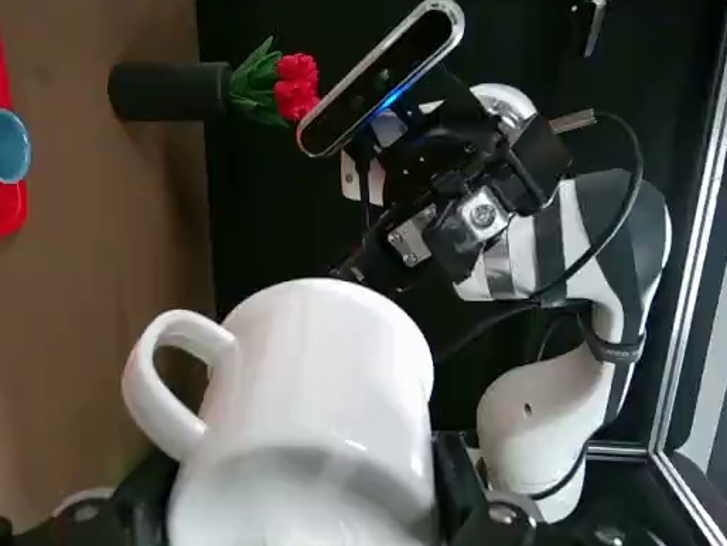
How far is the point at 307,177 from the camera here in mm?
1298

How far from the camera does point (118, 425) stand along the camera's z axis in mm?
929

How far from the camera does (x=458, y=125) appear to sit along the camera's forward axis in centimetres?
32.0

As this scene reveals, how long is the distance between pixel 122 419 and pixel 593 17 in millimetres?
1209

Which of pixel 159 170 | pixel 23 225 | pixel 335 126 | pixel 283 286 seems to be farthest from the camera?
pixel 159 170

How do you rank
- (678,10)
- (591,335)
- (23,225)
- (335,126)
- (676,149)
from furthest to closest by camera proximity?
(676,149)
(678,10)
(23,225)
(591,335)
(335,126)

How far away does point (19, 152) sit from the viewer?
1.899ft

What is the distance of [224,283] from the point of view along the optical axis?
4.565 ft

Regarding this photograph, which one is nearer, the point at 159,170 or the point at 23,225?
the point at 23,225

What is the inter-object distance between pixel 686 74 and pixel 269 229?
99.3 centimetres

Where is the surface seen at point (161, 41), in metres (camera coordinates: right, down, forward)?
(-0.398, -0.457, 1.061)

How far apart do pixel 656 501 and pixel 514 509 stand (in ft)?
4.928

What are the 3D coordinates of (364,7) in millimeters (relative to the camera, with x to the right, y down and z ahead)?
(1, -580, 1194)

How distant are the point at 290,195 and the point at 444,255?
1042 mm

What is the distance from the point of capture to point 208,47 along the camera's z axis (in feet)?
4.067

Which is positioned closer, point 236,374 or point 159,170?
point 236,374

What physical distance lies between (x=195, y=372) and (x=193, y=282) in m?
0.209

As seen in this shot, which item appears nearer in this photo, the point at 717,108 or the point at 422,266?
the point at 422,266

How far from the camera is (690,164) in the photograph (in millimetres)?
1256

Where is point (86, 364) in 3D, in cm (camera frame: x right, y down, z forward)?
(-42.9, 14.2, 83.0)

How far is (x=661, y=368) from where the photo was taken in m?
1.406

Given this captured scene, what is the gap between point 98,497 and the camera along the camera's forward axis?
105 mm

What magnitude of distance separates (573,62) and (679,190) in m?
0.384
